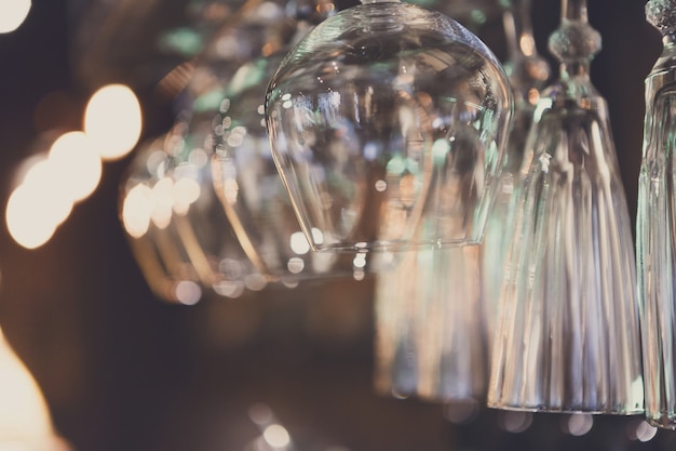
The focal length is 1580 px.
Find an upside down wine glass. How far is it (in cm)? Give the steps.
Position in the image: (432, 327)
Endpoints: (430, 400), (434, 249)
Apparent span = sqrt((434 - 430)^2 + (400 - 249)^2) = 151 px
True span: about 7.0 cm
Distance from the camera = focal length * true span / apparent span = 1580 * 7.0 / 151 = 73.2 cm
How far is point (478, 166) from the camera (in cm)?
49.8
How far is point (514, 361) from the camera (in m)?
0.540
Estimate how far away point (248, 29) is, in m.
0.767
